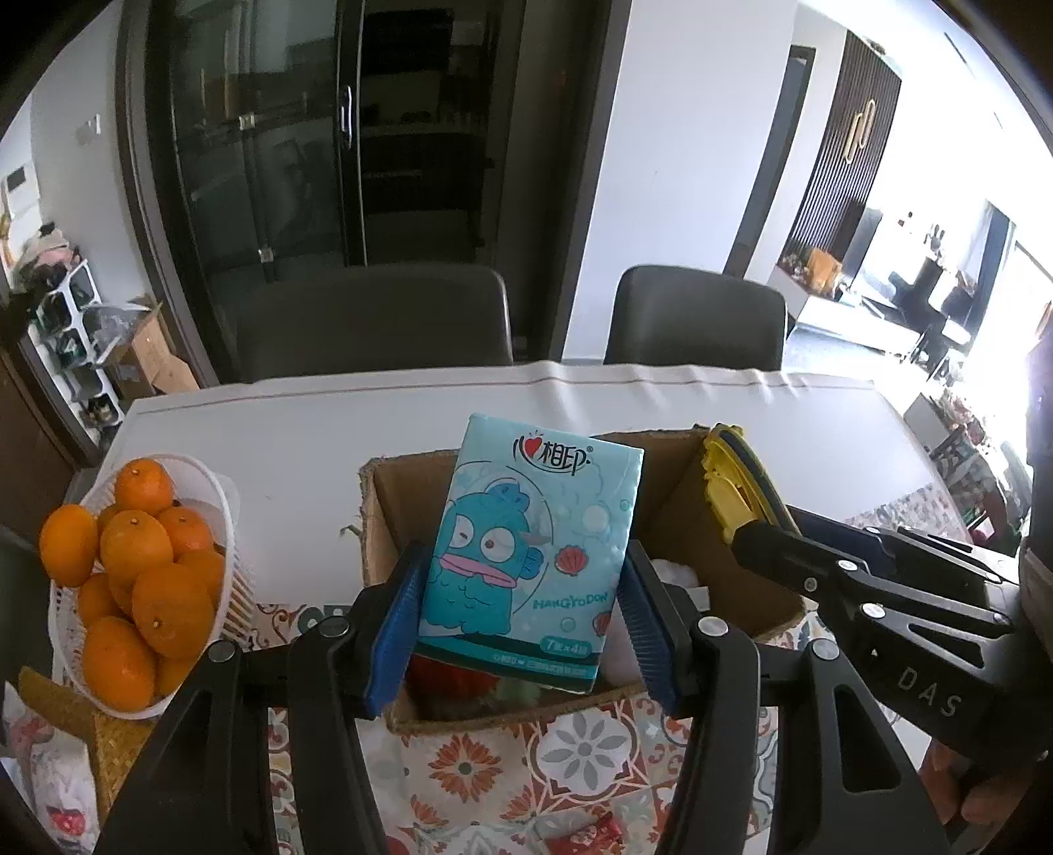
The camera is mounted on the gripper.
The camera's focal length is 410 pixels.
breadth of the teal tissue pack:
4.9 cm
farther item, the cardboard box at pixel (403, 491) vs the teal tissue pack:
The cardboard box
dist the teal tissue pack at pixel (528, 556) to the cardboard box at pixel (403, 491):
15.4 cm
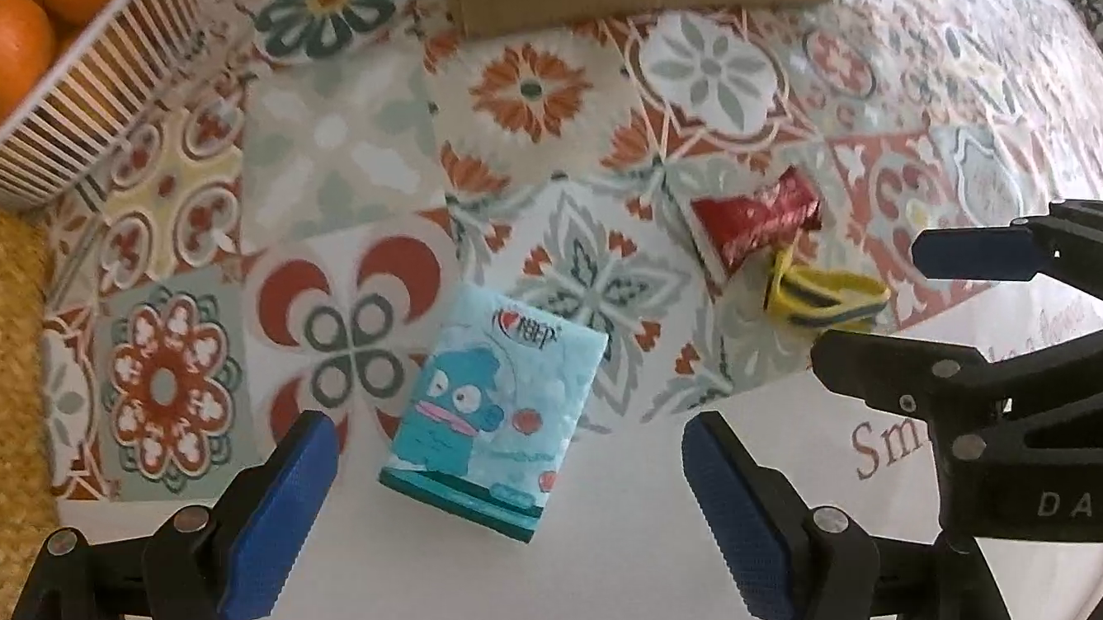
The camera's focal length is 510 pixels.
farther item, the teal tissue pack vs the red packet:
The red packet
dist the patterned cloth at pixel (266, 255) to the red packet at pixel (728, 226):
18.8 cm
